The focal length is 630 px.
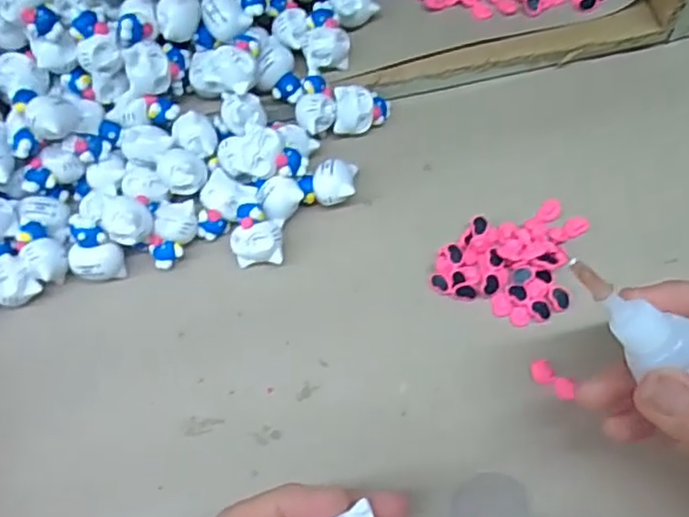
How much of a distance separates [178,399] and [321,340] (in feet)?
0.238

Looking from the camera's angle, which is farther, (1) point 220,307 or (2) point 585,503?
(1) point 220,307

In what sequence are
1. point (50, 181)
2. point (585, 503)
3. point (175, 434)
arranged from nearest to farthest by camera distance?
point (585, 503)
point (175, 434)
point (50, 181)

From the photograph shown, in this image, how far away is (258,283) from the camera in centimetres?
31.8

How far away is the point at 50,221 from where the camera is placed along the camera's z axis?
0.326m

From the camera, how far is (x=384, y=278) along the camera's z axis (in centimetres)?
31.1

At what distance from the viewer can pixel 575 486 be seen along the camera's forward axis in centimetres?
26.5

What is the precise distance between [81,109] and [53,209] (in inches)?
2.12

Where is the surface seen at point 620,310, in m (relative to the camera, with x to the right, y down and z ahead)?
(0.096, 0.018, 0.214)

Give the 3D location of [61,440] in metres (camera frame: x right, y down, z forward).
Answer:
(-0.134, 0.086, 0.300)

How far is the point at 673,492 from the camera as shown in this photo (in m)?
0.260

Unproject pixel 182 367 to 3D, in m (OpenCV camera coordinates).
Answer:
(-0.078, 0.053, 0.305)

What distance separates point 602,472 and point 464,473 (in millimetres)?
59

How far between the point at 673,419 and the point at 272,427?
0.546ft

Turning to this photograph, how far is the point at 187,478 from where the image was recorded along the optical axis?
282 millimetres

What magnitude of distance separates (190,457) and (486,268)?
0.538ft

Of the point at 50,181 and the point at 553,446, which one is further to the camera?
the point at 50,181

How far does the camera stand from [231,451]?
28.4 centimetres

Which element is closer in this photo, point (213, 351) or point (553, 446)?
point (553, 446)

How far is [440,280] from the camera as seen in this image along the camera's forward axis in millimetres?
307

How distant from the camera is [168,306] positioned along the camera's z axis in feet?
1.045

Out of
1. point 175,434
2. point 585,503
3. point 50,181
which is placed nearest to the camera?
point 585,503

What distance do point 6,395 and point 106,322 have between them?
0.058 metres
